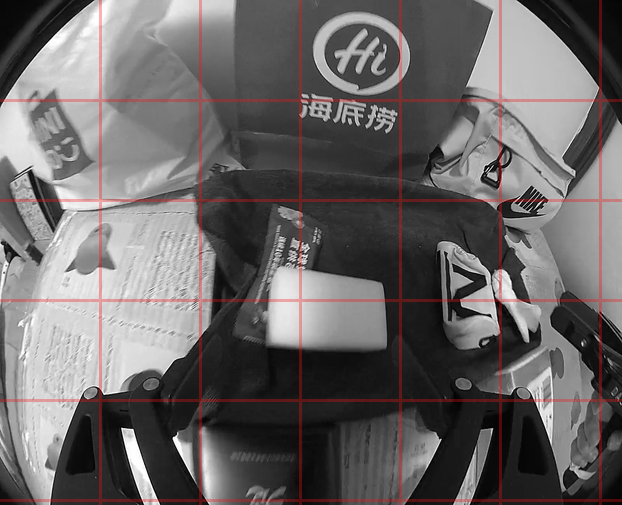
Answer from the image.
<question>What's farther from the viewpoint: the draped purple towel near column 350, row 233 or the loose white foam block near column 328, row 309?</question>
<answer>the draped purple towel</answer>
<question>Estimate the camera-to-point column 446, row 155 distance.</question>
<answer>248mm</answer>
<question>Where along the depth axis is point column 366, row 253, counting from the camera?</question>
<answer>222mm</answer>
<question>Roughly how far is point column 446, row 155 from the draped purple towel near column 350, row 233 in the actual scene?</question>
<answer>181mm</answer>
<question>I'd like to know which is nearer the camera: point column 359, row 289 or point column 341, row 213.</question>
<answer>point column 359, row 289</answer>
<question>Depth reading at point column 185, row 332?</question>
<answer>166mm</answer>
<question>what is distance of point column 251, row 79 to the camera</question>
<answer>164mm</answer>
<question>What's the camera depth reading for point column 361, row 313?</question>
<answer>156mm</answer>
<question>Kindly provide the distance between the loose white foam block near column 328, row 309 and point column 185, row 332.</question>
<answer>113mm</answer>
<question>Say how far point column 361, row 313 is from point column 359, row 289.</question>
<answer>17mm</answer>
